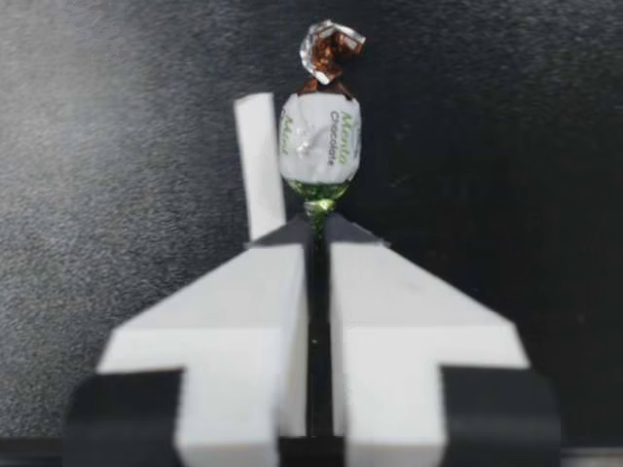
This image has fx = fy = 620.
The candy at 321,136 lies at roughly 5.0 inches from the camera.
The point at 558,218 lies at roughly 5.6 inches from the camera.
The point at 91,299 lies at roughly 6.0 inches from the camera.
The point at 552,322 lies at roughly 5.8 inches from the camera.
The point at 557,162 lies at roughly 5.5 inches from the camera.
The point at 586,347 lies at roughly 5.9 inches from the camera.
